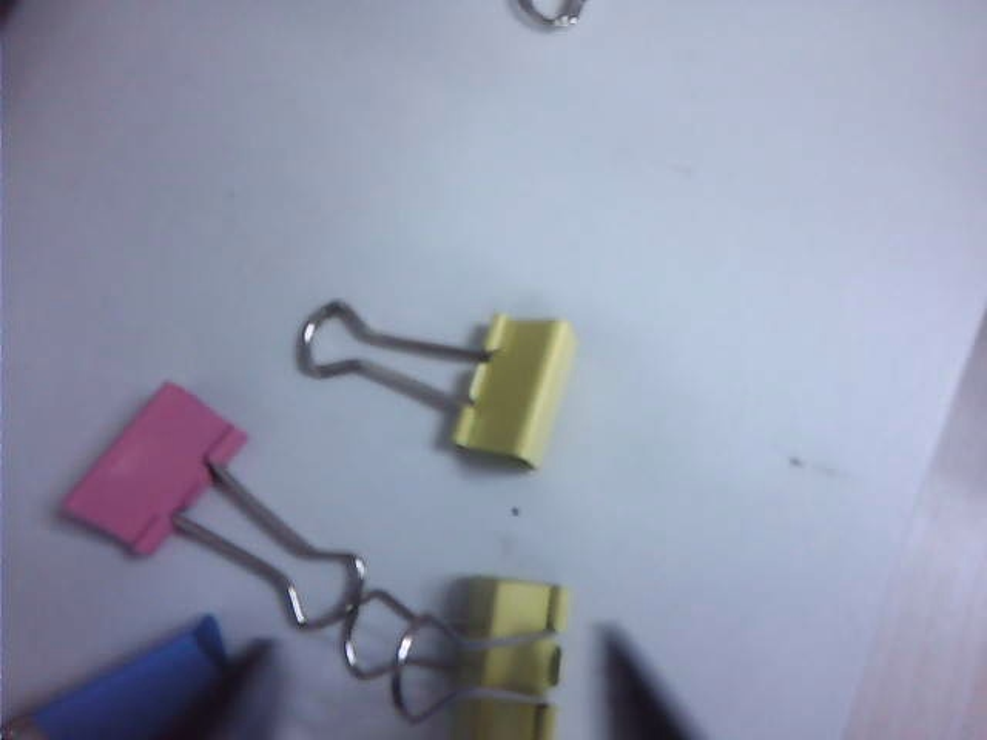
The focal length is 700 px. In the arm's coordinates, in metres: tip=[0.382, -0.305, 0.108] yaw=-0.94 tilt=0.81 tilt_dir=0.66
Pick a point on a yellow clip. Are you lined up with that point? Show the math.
Yellow clip: pixel (515, 389)
Going straight down, the gripper lands at: (453, 641)
Gap right in the image ~ 0.009 m
Gap up in the image ~ 0.042 m
Image right, in the arm's axes = (cos(yaw), sin(yaw)) = (cos(-0.94), sin(-0.94)) = (0.590, -0.808)
Image up, in the arm's axes = (-sin(yaw), cos(yaw)) = (0.808, 0.590)
Move = gap right * image right + gap up * image up = 0.009 * (0.590, -0.808) + 0.042 * (0.808, 0.590) = (0.039, 0.018) m
Target = tip + move = (0.382, -0.305) + (0.039, 0.018) = (0.421, -0.287) m
Length of the move = sqrt(0.039**2 + 0.018**2) = 0.043 m
Lined up (within 0.02 m)? 0.043 >= 0.02, so no
